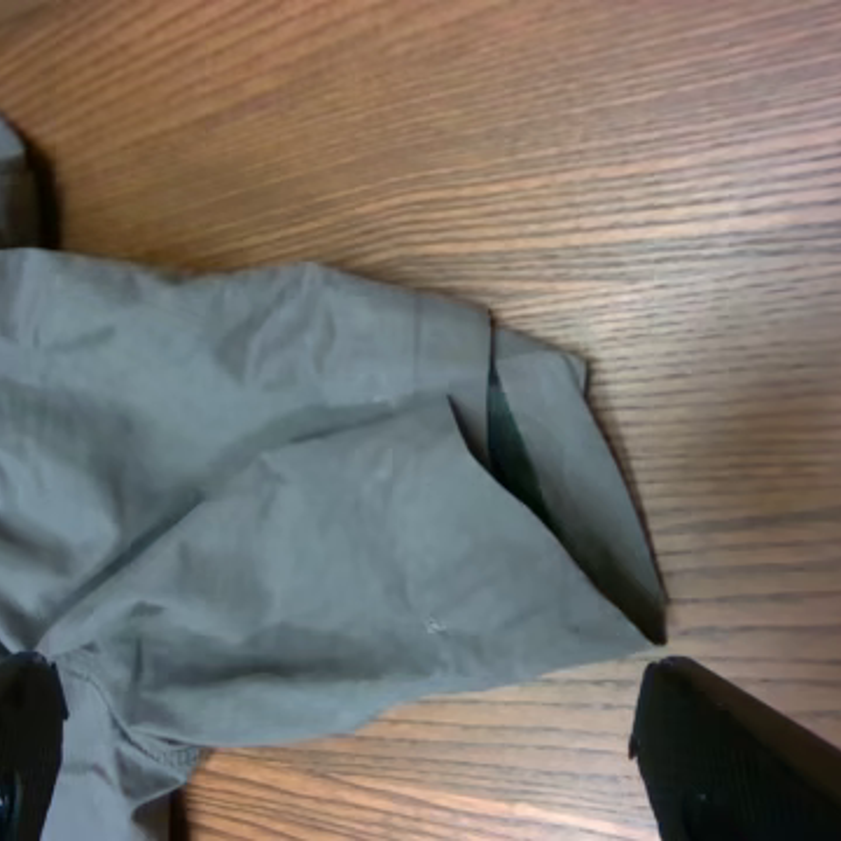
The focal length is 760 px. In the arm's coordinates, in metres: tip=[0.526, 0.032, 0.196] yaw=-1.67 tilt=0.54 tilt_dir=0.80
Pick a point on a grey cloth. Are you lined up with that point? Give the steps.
Grey cloth: at (244, 487)
Where the gripper would land: (583, 464)
Gap right in the picture ≈ -0.119 m
Gap up in the picture ≈ -0.012 m
Picture right, in the arm's axes = (cos(yaw), sin(yaw)) = (cos(-1.67), sin(-1.67)) = (-0.099, -0.995)
Picture up, in the arm's axes = (-sin(yaw), cos(yaw)) = (0.995, -0.099)
Move = gap right × picture right + gap up × picture up = -0.119 × (-0.099, -0.995) + (-0.012) × (0.995, -0.099) = (0.000, 0.120) m
Target = tip + move = (0.526, 0.032) + (0.000, 0.120) = (0.526, 0.152) m
Distance to move = √(0.000² + 0.120²) = 0.120 m
Lined up (within 0.02 m)? 0.120 ≥ 0.02, so no
